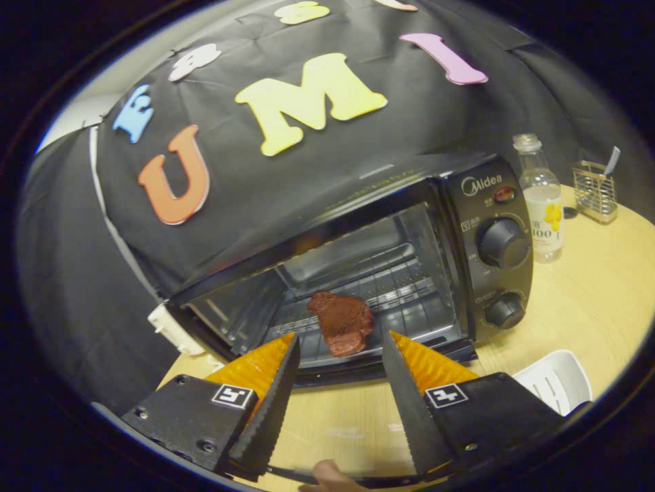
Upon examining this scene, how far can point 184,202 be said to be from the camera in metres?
0.547

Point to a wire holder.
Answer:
(592, 190)

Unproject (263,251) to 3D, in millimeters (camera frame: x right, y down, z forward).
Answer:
(-46, 4, 153)

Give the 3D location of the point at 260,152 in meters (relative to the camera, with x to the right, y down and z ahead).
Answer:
(-0.177, -0.279, 0.509)

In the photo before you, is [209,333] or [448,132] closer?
[209,333]

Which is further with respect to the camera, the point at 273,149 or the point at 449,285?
the point at 273,149

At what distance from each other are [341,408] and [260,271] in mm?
189

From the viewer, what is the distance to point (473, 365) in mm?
150

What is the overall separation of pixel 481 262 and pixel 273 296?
0.320m

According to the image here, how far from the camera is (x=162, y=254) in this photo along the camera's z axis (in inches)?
23.47

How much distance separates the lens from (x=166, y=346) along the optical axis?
0.549m

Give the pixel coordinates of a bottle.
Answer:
[540,204]

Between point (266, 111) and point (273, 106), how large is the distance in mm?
25

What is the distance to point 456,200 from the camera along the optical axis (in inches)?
4.29

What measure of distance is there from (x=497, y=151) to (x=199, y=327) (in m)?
0.744

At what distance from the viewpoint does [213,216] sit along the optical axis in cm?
57.1

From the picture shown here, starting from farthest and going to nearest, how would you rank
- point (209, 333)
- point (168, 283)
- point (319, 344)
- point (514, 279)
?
point (168, 283) > point (319, 344) > point (209, 333) > point (514, 279)

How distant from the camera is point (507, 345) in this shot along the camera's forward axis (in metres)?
0.143

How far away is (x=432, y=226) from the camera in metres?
0.140
